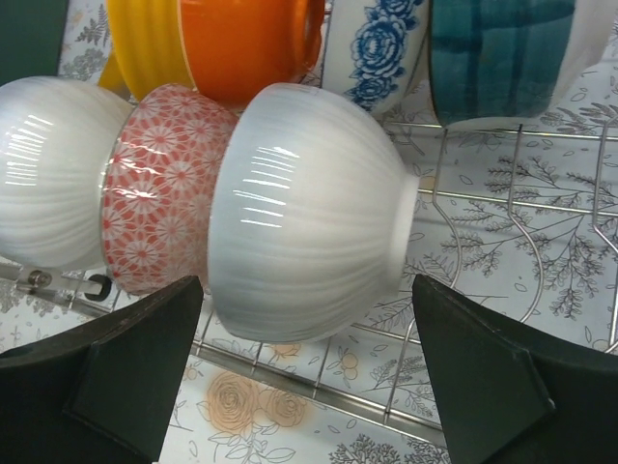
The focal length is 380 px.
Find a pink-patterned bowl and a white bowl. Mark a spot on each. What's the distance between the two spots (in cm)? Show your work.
Pink-patterned bowl: at (166, 159), depth ≈ 15.9 cm
White bowl: at (312, 213), depth ≈ 12.6 cm
Difference across the image ≈ 6.6 cm
Depth difference = 15.9 - 12.6 = 3.3 cm
Straight-line distance = √(difference across the image² + depth difference²) = √(6.6² + 3.3²) = 7.4 cm
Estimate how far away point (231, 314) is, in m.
0.141
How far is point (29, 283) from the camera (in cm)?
25.6
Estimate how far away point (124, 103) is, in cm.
22.3
